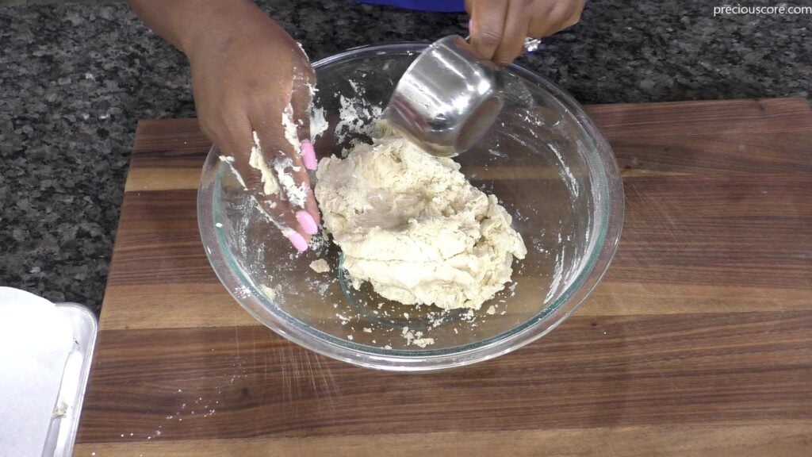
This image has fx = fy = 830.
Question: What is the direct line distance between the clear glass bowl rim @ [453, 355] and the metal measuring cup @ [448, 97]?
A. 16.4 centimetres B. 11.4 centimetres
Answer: A

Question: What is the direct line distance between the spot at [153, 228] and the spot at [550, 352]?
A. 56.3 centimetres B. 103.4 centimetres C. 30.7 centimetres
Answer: C

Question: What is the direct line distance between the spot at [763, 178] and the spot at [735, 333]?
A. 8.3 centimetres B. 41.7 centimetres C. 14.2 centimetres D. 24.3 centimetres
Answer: C

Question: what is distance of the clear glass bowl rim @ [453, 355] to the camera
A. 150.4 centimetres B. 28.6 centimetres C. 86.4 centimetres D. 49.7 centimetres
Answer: D

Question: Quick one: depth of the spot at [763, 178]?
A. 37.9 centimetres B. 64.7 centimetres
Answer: B

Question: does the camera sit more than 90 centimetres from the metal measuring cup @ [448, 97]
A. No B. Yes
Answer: A

